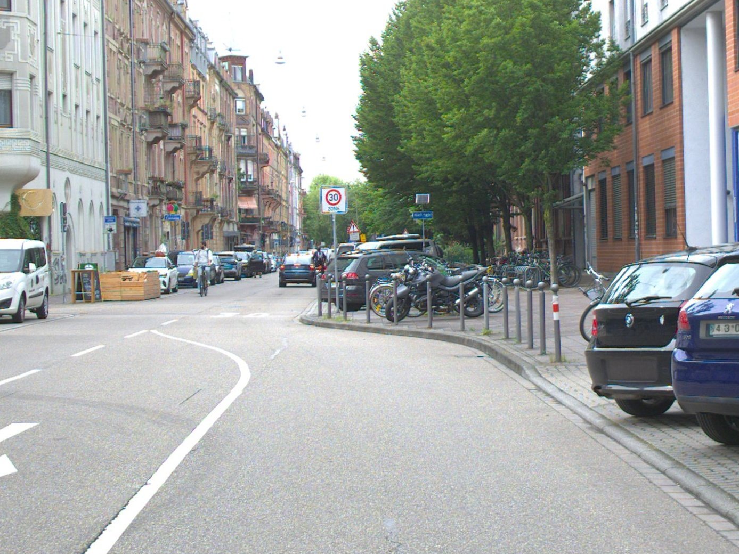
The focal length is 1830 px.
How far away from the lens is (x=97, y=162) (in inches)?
2896

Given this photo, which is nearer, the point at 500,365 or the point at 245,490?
the point at 245,490

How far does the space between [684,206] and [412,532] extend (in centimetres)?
4444

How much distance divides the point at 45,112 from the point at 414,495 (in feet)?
159

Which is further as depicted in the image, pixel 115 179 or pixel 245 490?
pixel 115 179

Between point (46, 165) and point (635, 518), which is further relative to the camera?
point (46, 165)

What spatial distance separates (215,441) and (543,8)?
36989 millimetres

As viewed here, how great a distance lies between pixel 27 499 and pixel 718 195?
4095cm

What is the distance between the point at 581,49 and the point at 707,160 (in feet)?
15.1

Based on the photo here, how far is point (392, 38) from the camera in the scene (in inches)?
3065

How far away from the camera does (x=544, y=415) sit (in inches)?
646

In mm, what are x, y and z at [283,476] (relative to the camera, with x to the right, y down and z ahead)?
(-565, 1307, 12032)

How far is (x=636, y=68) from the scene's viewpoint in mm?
60993

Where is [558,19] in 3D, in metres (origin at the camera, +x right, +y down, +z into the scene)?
(5.15, -6.97, 49.82)

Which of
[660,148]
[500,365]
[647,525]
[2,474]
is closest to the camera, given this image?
[647,525]

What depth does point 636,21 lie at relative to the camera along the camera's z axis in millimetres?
60866

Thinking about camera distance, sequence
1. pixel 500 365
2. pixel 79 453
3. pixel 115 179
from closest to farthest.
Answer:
pixel 79 453 → pixel 500 365 → pixel 115 179

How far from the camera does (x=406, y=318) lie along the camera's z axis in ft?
116

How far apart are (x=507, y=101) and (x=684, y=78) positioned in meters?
5.79

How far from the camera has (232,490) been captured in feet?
37.1

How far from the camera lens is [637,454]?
13.2 meters

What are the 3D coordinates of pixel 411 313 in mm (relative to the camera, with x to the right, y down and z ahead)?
(779, 685, 34436)

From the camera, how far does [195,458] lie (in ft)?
42.9
